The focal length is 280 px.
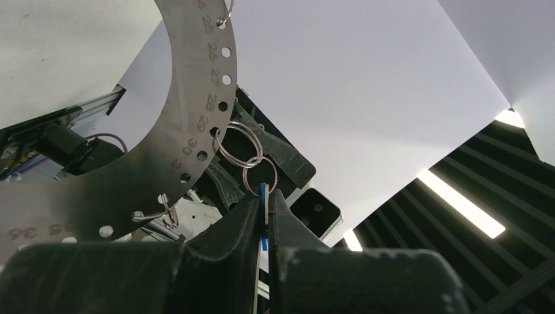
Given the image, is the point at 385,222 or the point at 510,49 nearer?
the point at 510,49

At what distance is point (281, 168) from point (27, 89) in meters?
0.374

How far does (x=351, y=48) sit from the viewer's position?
0.778 meters

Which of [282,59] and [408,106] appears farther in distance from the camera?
[408,106]

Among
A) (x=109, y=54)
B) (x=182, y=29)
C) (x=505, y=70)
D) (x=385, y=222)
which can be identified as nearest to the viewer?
(x=182, y=29)

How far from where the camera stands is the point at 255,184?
23.4 centimetres

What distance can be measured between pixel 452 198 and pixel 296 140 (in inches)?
75.11

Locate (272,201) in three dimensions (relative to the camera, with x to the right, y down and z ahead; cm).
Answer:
(-0.1, 1.7, 11.9)

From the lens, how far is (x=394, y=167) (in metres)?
0.930

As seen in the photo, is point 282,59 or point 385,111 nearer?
point 282,59

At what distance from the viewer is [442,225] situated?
7.081ft

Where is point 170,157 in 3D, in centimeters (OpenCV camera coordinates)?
(-5.3, -0.2, 14.2)

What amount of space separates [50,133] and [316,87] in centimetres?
62.2

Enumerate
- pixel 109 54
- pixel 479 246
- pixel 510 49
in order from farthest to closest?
pixel 479 246 > pixel 510 49 > pixel 109 54

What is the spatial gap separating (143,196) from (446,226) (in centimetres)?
245.9

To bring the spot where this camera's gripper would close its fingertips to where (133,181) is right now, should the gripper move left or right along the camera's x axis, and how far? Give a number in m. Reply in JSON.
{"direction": "left", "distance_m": 0.065}

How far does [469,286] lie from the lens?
180.9cm

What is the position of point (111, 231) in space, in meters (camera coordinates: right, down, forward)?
(-0.081, 0.035, 0.138)

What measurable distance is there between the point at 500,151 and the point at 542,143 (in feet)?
4.940

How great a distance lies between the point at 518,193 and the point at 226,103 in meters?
2.387

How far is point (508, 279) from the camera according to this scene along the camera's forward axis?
5.453 ft

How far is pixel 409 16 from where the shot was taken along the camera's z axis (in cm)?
76.1

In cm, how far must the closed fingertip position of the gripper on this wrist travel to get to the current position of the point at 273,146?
6.8

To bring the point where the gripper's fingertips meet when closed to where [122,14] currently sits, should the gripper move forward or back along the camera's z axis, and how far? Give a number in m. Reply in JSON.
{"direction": "forward", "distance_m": 0.303}

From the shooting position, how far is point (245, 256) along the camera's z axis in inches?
2.97

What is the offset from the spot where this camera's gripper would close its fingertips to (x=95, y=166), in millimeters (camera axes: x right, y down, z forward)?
(-311, -7, 342)

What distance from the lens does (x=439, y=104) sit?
2.829 feet
